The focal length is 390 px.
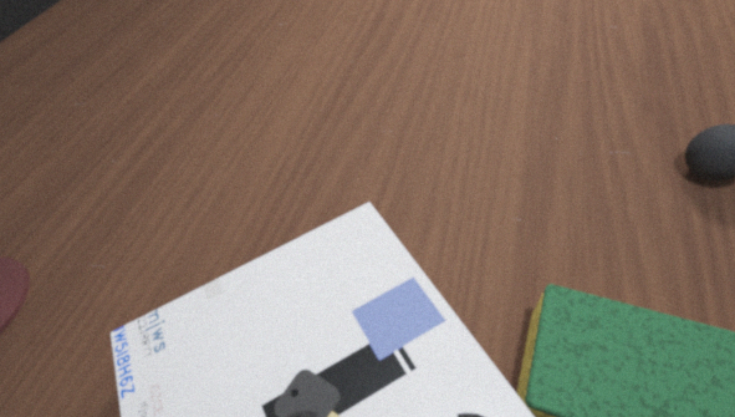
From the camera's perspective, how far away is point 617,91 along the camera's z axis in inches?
14.10

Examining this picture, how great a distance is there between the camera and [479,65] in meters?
0.410

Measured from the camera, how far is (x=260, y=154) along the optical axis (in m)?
0.365

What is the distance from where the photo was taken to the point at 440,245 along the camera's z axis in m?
0.277

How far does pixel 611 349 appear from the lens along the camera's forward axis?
18.4 cm

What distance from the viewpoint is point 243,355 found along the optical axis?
0.657ft

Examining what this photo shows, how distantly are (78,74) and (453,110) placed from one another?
0.481m

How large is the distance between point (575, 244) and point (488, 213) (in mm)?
60

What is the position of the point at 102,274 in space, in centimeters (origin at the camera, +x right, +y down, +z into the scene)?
(-20.6, 5.2, 29.8)

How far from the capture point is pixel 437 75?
409 mm

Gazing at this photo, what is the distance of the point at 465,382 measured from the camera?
0.587 feet

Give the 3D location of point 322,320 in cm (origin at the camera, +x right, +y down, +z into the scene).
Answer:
(-2.4, 6.1, 20.8)
